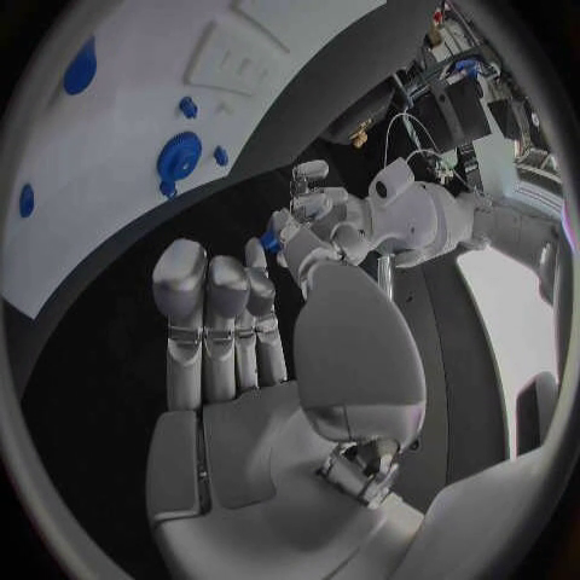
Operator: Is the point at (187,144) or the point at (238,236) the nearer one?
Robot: the point at (187,144)
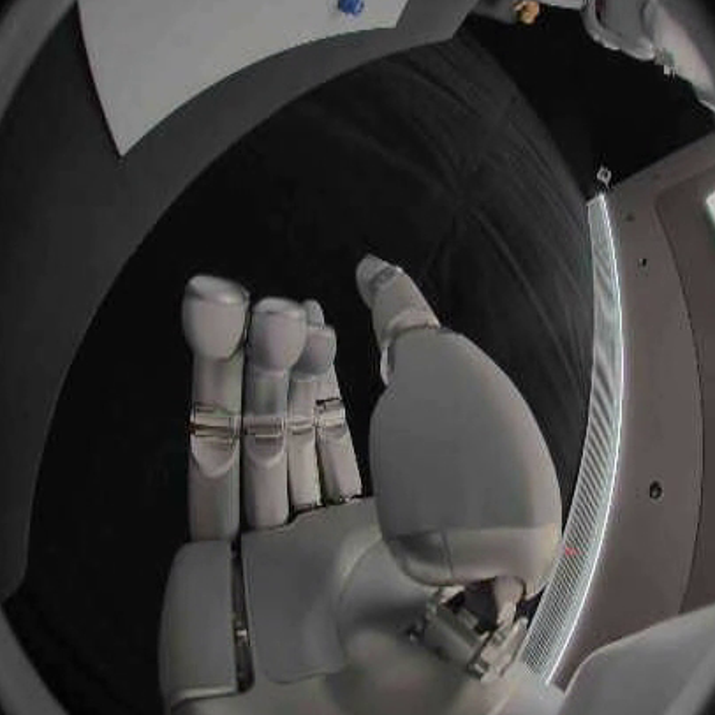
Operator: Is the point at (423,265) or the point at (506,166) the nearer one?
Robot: the point at (423,265)
